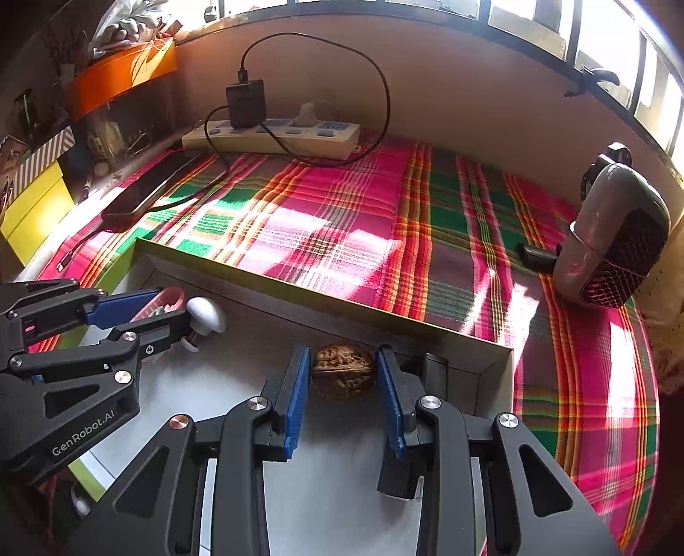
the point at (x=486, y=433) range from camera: 7 cm
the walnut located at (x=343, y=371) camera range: 11 cm
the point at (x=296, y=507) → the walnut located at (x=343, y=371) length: 7 cm
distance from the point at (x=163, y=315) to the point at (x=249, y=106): 30 cm
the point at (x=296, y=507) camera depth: 9 cm
